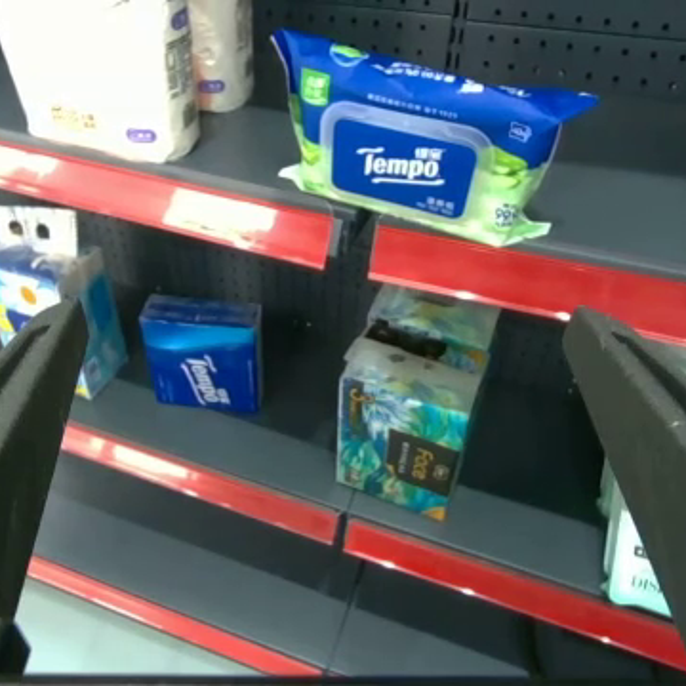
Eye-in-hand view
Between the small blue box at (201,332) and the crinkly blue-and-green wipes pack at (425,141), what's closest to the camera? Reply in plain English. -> The closer one is the crinkly blue-and-green wipes pack.
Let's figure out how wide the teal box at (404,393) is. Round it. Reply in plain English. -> I'd estimate 5 inches.
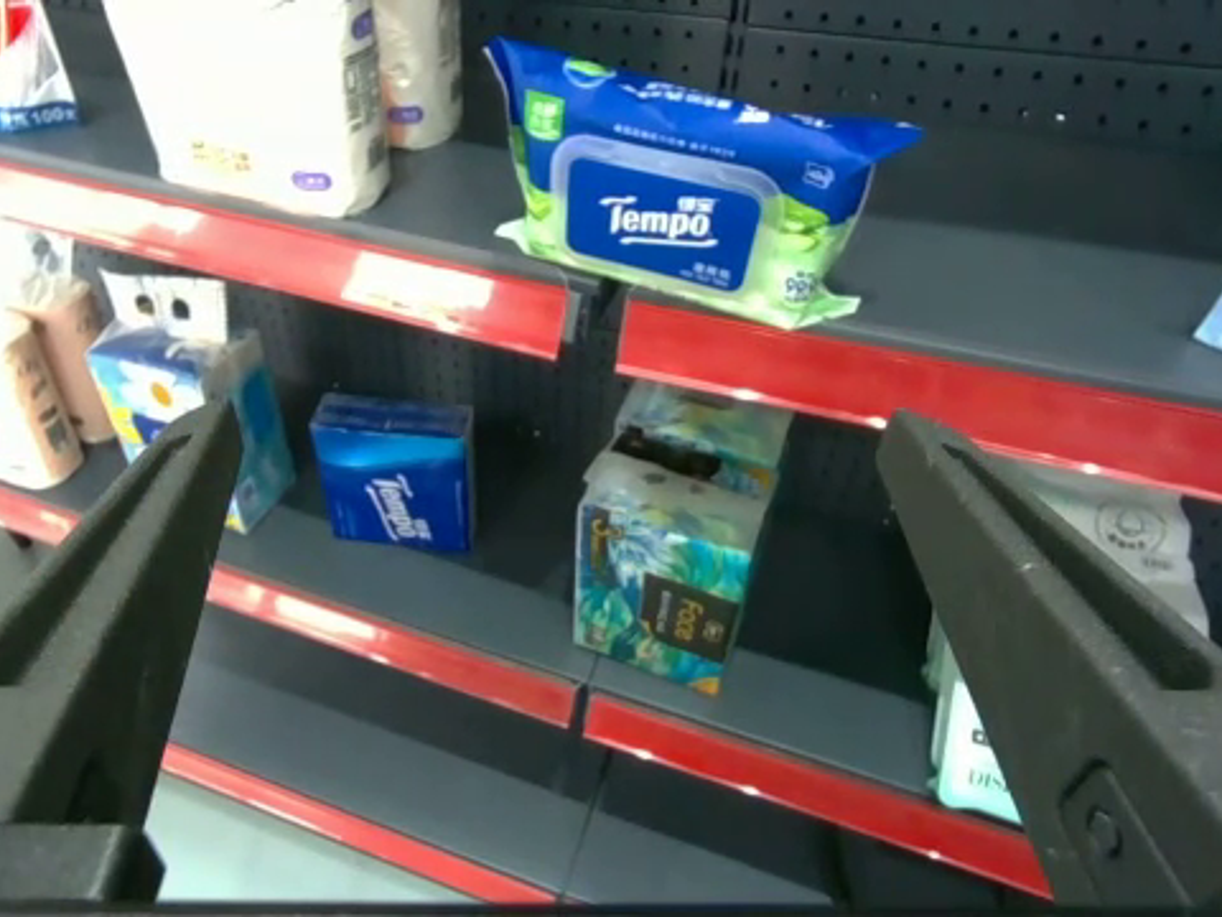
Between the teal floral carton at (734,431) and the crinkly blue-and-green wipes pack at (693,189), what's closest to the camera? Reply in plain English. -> The closer one is the crinkly blue-and-green wipes pack.
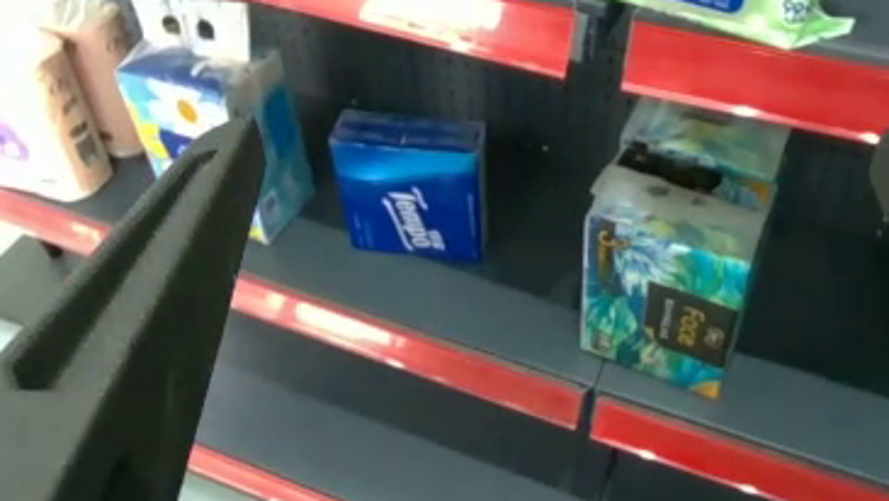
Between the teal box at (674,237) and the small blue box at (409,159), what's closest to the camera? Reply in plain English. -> The closer one is the teal box.
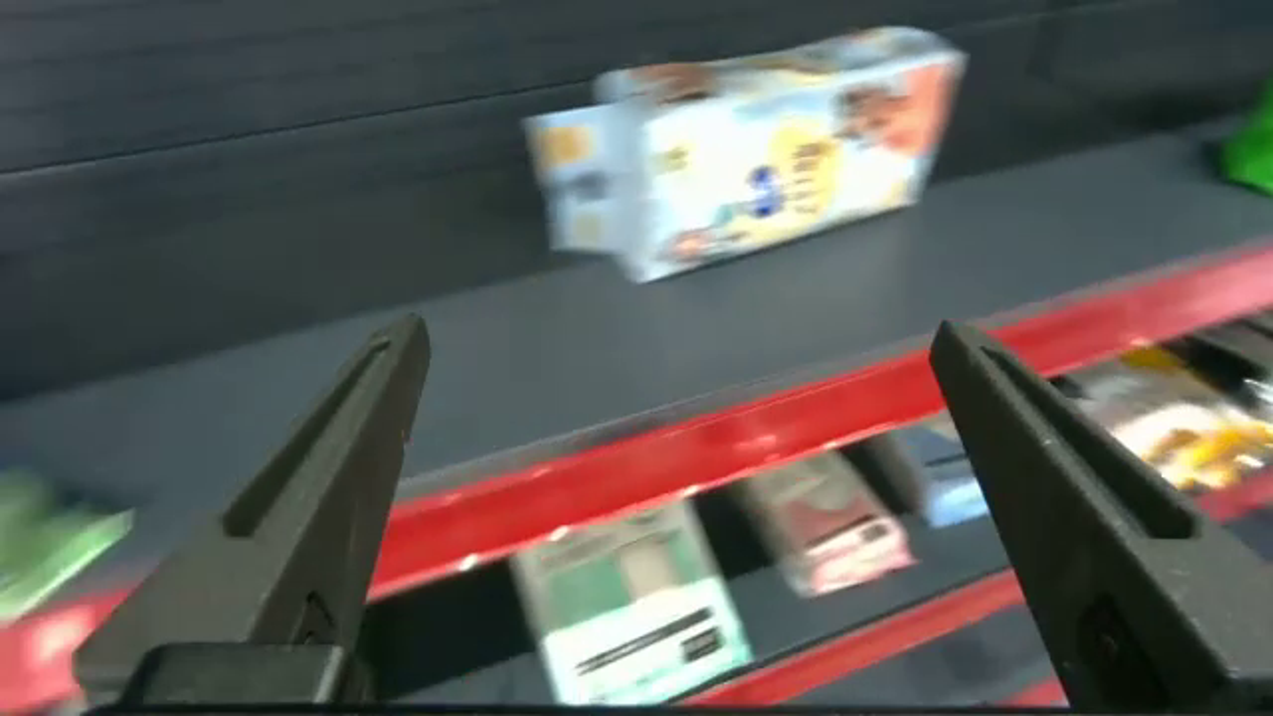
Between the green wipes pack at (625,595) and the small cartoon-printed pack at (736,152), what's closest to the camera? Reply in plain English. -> The closer one is the small cartoon-printed pack.
